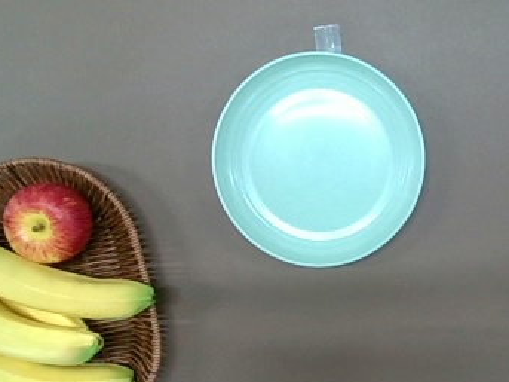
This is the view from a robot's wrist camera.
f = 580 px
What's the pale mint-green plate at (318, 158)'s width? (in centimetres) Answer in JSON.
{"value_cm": 19.9}

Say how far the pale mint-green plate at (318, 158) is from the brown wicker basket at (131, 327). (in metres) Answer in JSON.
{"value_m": 0.255}

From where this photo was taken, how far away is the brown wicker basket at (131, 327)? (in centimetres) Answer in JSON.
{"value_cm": 58.2}

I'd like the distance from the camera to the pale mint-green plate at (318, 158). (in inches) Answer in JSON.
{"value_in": 21.6}

